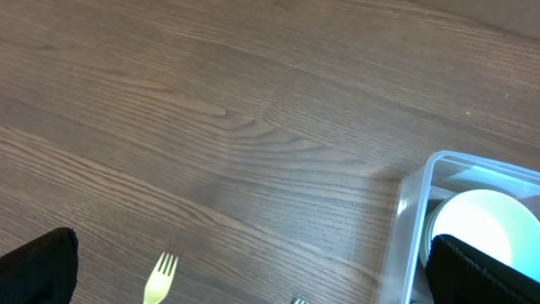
Suppose the image is cut in two down the middle and only the right piece is saved. Is the fork at pixel (160,280) in the saved piece?

no

Turning the camera which way, left or right, would succeed in moving the fork at pixel (160,280) toward the centre of the frame?

left

